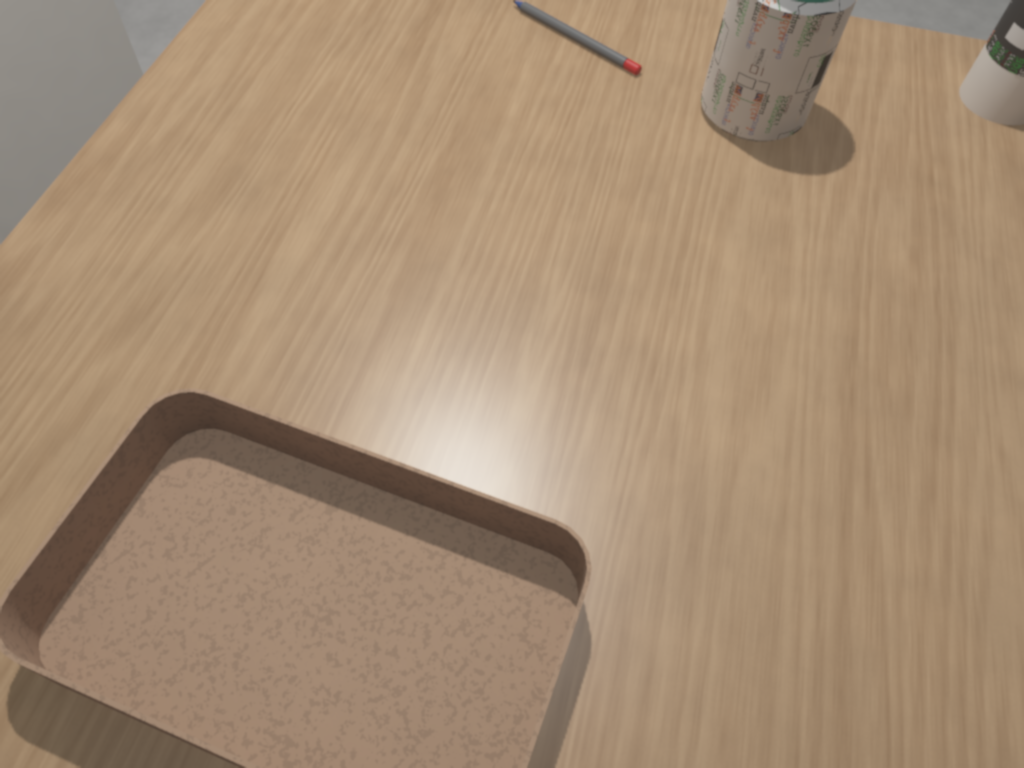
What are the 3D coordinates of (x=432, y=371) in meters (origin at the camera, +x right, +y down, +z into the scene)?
(-0.047, -0.007, 0.469)

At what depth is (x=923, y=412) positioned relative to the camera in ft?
1.53

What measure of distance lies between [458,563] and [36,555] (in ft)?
0.63

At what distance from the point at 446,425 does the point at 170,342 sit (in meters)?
0.17

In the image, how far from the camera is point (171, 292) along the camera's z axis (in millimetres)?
493

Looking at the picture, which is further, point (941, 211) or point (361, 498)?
point (941, 211)

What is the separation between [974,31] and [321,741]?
83.28 inches

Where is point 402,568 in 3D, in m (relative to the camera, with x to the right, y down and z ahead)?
(-0.055, 0.092, 0.400)

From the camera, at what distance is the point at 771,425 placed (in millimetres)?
457

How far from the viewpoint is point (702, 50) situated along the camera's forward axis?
65.0 cm

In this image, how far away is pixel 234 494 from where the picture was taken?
41.8 cm

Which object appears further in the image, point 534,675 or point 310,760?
point 534,675

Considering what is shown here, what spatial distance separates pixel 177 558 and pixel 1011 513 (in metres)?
0.44

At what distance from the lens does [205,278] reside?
0.50 meters

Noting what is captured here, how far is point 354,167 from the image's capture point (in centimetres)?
56.0

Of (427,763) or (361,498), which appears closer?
(427,763)

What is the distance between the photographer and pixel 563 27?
647 millimetres
